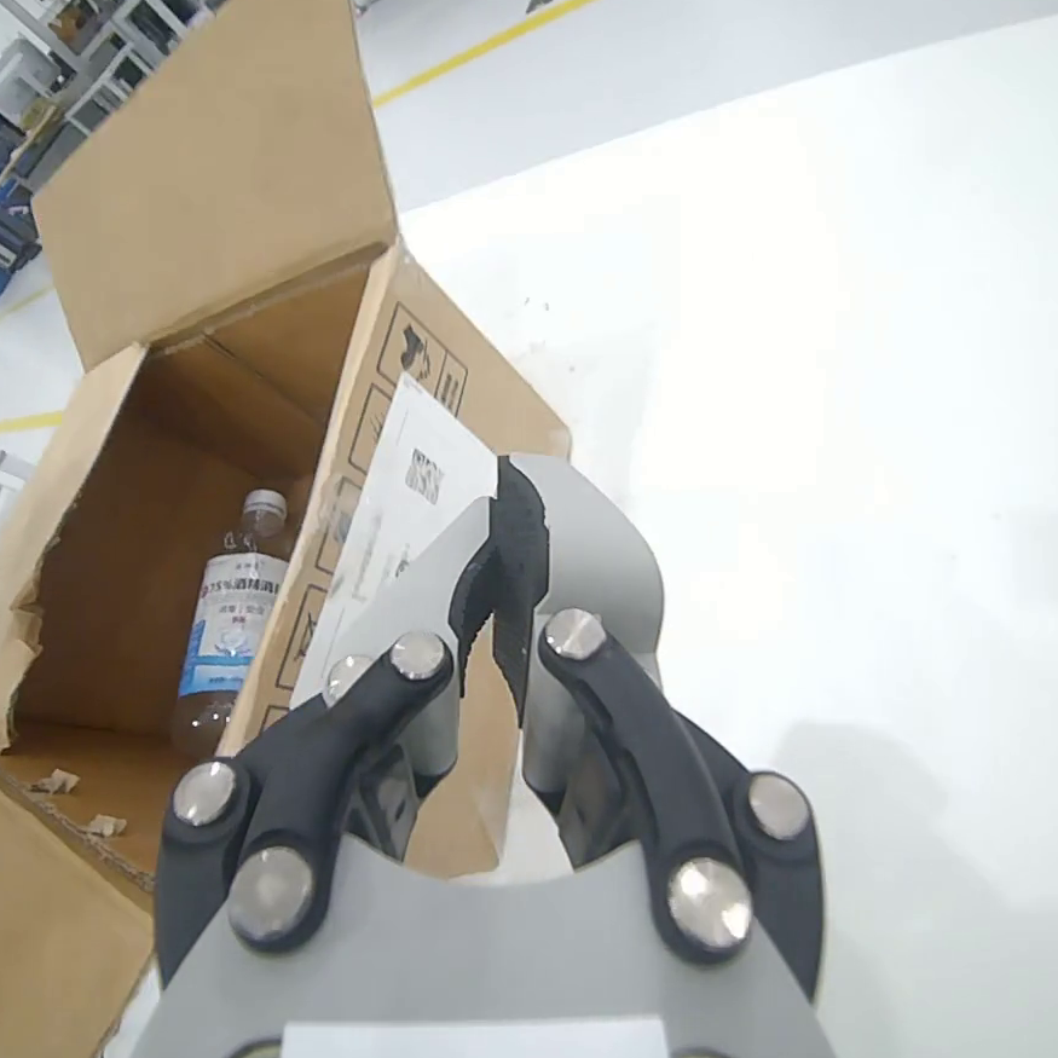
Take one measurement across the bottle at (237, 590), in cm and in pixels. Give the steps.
Physical size ≈ 17.7 cm
Edge pixels: (178, 749), (274, 492)
Apparent size = √((274 - 178)² + (749 - 492)²) = 274 px
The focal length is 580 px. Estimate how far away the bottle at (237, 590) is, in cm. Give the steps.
Distance = focal length × physical size / apparent size = 580 × 17.7 / 274 = 37.5 cm
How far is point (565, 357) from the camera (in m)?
0.381
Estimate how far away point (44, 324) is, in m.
3.827
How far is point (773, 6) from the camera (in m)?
1.361
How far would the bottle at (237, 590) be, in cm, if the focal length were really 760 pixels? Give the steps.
Distance = focal length × physical size / apparent size = 760 × 17.7 / 274 = 49.1 cm
